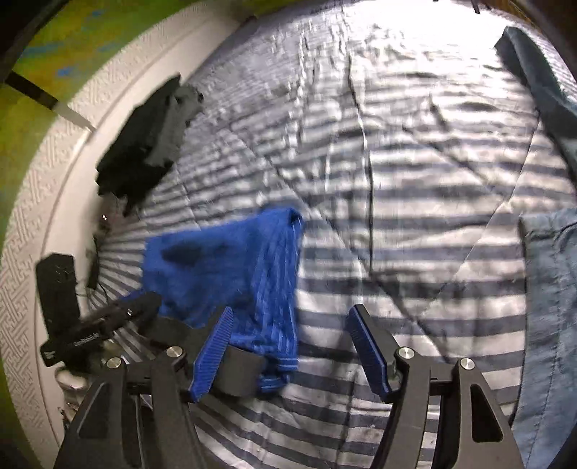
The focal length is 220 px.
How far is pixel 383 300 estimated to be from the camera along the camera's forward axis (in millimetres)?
121

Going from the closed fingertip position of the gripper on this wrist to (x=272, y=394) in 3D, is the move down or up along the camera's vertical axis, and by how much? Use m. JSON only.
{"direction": "down", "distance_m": 0.065}

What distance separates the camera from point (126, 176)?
0.318 metres

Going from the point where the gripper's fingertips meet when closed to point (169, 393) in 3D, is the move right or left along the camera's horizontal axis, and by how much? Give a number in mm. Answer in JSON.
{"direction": "left", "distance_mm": 39}

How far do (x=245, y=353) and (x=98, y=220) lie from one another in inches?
28.11

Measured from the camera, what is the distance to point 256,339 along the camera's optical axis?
127 mm

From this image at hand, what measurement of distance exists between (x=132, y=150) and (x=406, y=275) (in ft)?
1.349

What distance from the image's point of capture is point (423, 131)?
0.134 meters

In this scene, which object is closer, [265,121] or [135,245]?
[265,121]

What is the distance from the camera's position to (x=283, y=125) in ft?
0.705

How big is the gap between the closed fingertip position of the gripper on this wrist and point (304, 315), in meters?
0.017

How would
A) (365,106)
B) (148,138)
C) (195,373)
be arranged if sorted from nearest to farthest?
(195,373), (365,106), (148,138)

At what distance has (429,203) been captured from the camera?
0.397ft

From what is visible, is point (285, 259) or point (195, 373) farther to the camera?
point (285, 259)

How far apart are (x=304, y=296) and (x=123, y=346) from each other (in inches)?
13.01

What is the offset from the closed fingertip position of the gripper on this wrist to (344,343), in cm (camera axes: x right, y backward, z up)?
(3.2, 0.5, -1.9)

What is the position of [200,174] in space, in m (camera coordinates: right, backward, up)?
(-0.120, -0.272, 0.102)

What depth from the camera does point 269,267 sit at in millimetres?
146

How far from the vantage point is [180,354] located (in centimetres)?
7.1

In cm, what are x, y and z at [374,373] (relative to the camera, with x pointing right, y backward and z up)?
(3.3, -7.3, -4.8)

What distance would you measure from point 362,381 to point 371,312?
0.042m

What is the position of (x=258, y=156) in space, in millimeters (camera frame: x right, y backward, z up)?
(-32, -218, 98)

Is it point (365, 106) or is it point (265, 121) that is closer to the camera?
point (365, 106)

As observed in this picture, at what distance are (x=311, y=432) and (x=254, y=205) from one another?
7.42 inches

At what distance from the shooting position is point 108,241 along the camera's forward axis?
45.8 cm

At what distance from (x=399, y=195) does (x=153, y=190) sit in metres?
0.402

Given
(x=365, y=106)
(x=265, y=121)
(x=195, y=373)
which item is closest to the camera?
(x=195, y=373)
